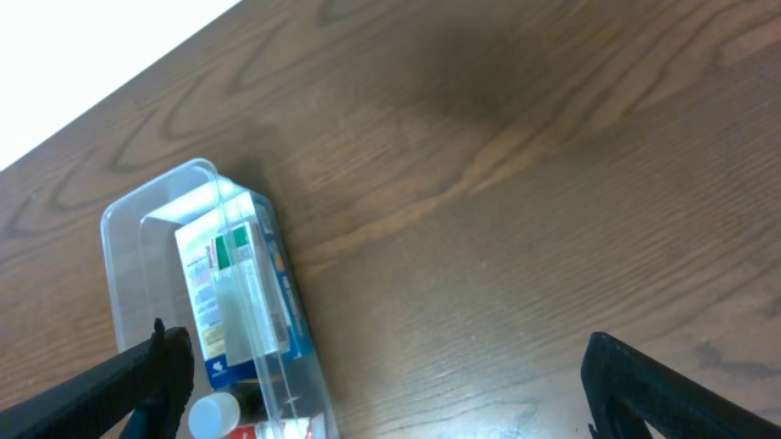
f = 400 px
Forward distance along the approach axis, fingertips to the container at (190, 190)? Around 27 centimeters to go.
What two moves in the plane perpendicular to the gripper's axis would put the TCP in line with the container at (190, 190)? The gripper should go 18 centimeters left and 6 centimeters down.
